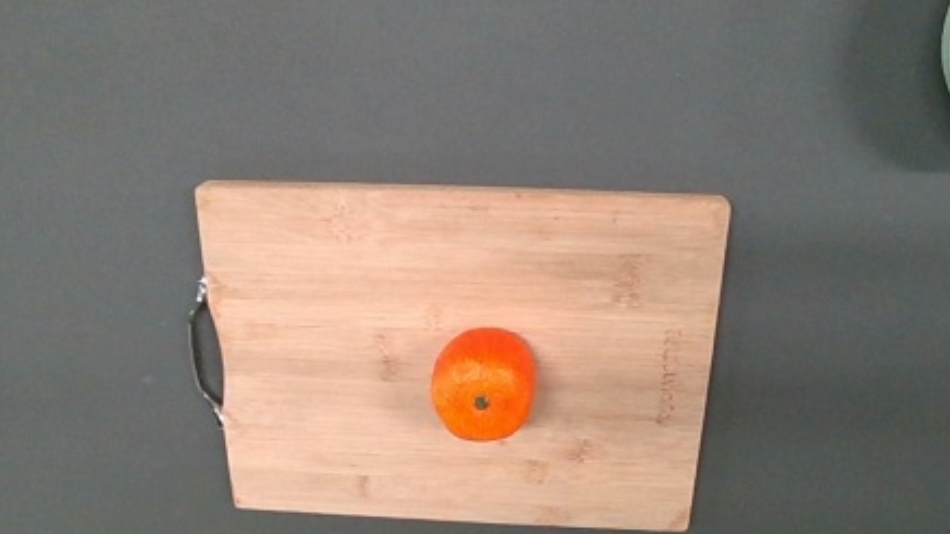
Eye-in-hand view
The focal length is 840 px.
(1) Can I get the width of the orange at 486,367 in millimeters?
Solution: 62
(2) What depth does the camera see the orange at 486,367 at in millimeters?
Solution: 506
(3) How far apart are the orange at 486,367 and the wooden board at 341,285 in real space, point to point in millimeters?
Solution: 114
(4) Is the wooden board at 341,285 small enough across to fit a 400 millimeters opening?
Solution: yes
